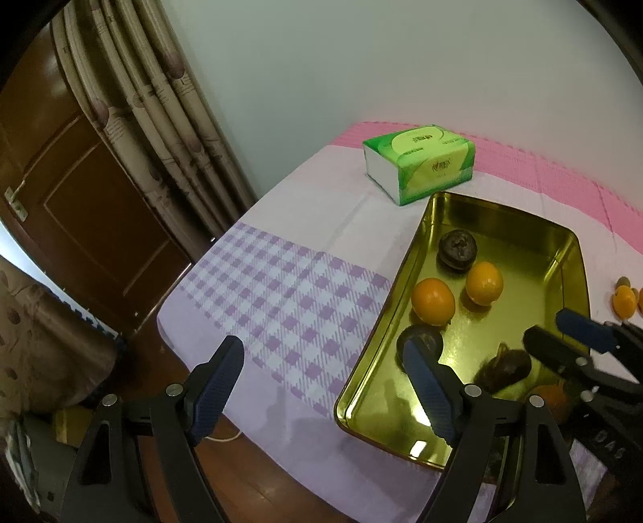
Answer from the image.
The range from the camera to point x=265, y=422 is 18.8 centimetres.
Between the checked cloth located at x=281, y=289 and point x=382, y=406, the one lying at greater depth is the checked cloth located at x=281, y=289.
Point x=389, y=178 sits 29.7 centimetres from the camera.
The distance from the camera to point x=283, y=271 is 28.8 centimetres.
Point x=137, y=215 appears at a camera distance of 87.4 centimetres.
The estimated depth of point x=238, y=171 from the camera is 103.8 centimetres.
